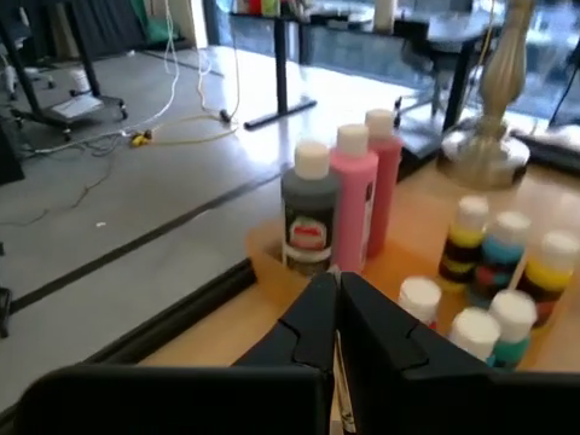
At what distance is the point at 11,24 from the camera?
9.554ft

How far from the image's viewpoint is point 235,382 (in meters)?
0.035

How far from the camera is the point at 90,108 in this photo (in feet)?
9.482

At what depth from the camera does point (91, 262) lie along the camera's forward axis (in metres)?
1.716

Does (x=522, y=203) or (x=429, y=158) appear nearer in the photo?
(x=522, y=203)

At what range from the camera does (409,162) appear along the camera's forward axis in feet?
1.959

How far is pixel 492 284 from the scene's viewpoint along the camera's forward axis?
35.3cm

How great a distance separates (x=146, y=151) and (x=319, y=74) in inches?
83.15

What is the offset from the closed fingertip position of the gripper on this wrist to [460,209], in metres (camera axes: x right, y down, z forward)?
(0.144, -0.027, 0.245)

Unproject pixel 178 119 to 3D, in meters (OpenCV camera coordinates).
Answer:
(-0.871, -0.768, 3.071)

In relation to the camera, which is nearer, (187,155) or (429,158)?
(429,158)

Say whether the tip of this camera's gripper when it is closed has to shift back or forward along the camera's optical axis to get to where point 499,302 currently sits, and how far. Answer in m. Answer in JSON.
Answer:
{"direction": "forward", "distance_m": 0.143}

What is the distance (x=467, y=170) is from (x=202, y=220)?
1.562 m

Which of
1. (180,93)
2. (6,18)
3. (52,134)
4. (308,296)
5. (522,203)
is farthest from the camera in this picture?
(180,93)

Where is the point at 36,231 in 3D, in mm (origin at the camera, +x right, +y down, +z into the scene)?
(-1228, 68, 1905)

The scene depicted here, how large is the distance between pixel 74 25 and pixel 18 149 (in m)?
1.048

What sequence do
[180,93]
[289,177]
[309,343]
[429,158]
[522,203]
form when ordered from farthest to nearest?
[180,93] → [429,158] → [522,203] → [289,177] → [309,343]

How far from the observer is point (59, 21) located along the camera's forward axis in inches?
142.71

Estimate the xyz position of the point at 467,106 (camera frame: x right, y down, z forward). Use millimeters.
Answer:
(1048, -655, 2294)

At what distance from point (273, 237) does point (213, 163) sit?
2166 mm

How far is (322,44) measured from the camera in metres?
3.915

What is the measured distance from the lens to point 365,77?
3.783 meters

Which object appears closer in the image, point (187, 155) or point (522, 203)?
point (522, 203)

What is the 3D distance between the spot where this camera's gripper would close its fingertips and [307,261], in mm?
228

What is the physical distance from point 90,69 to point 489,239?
342.6cm

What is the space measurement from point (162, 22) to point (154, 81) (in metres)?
1.272

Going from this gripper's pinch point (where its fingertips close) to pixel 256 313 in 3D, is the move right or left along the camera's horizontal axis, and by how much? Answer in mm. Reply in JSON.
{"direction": "left", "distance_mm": 44}
